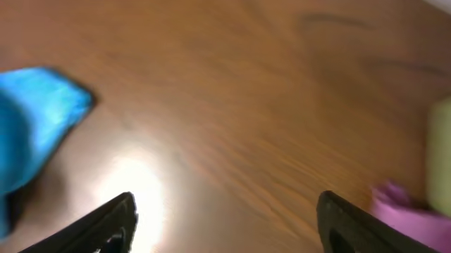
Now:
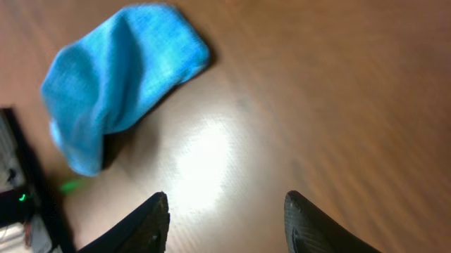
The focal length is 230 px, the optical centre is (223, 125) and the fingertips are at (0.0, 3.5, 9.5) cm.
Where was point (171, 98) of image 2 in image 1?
[67, 140]
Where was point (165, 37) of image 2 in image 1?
[46, 92]
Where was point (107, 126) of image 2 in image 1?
[7, 186]
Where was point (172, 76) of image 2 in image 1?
[63, 121]
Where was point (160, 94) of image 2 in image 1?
[55, 140]
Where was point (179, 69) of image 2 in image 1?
[67, 115]
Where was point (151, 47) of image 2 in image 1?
[33, 103]
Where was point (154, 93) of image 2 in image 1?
[49, 140]
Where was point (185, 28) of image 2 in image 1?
[63, 82]
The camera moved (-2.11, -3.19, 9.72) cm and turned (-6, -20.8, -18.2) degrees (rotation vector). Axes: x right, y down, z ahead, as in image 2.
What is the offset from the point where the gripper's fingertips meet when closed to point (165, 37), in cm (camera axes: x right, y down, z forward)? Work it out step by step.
Same point in image 1: (46, 92)
Lens distortion: small
Without the rotation = (46, 92) rotated by (6, 20.8, 18.2) degrees = (168, 40)
Disparity in x = 168 - 165 = 3 px, too small to triangulate
Depth: about 26.5 cm
Right of the camera: about -6.7 cm
Down from the camera: about -10.3 cm
From the fingertips = (right, down, depth) - fingertips = (-6.7, -10.3, 26.5) - (0.0, 3.5, 9.5) = (-6.7, -13.8, 17.0) cm
Would the fingertips close on that exact spot? no
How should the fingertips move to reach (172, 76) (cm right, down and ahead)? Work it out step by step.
Same point in image 1: (63, 121)
Lens distortion: small
Without the rotation = (63, 121) rotated by (6, 20.8, 18.2) degrees = (174, 68)
Disparity in y = 68 - 76 = -8 px, too small to triangulate
Depth: about 26.0 cm
Right of the camera = (x - centre x) * depth / focal length = (172 - 223) * 26.0 / 230 = -5.8 cm
Down from the camera = (y - centre y) * depth / focal length = (76 - 125) * 26.0 / 230 = -5.5 cm
From the fingertips = (right, down, depth) - fingertips = (-5.8, -5.5, 26.0) - (0.0, 3.5, 9.5) = (-5.8, -9.0, 16.5) cm
Would the fingertips close on that exact spot? no
